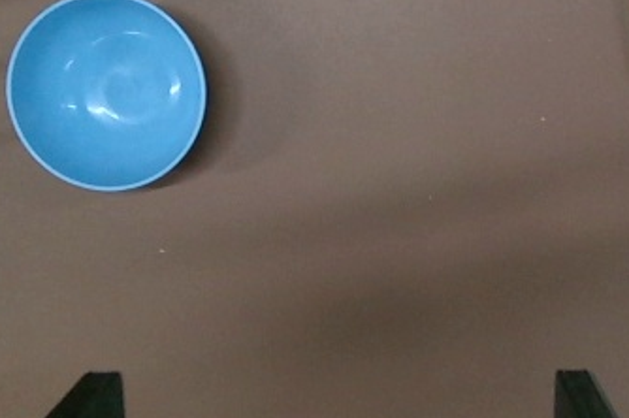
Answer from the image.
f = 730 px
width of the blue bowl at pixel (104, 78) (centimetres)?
Maybe 13.4 centimetres.
